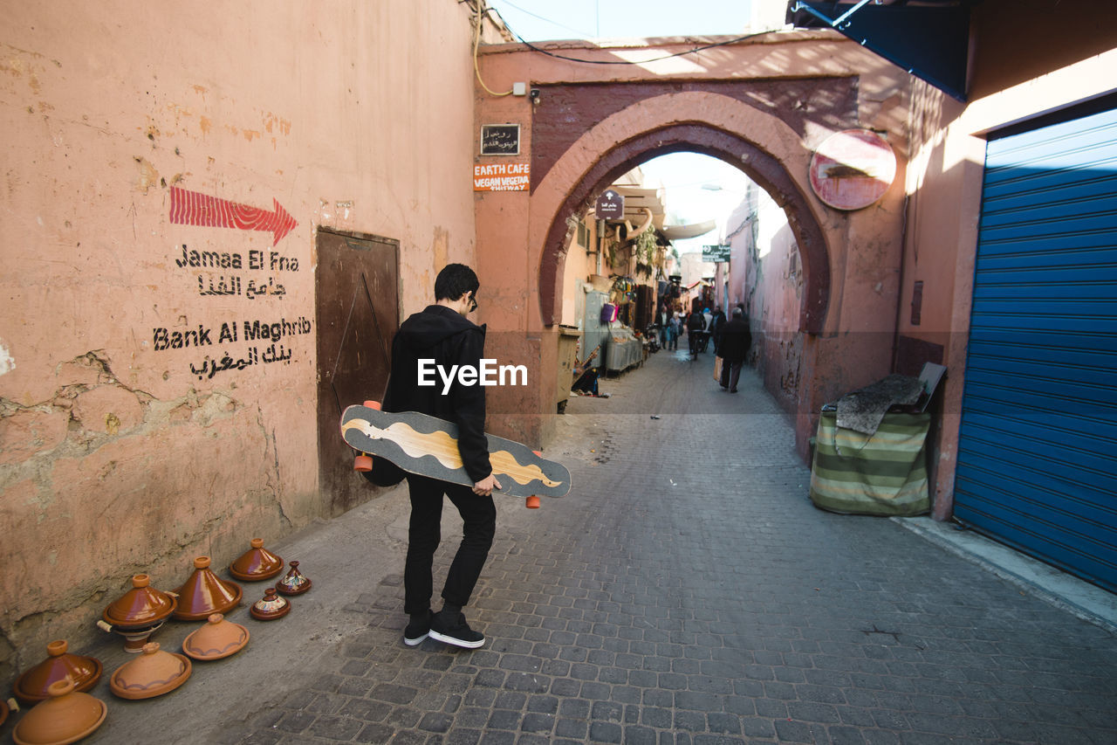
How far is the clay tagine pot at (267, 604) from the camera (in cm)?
330.7
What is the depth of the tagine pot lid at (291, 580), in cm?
359.2
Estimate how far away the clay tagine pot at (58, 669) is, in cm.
249.4
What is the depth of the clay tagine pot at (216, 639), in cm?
293.4
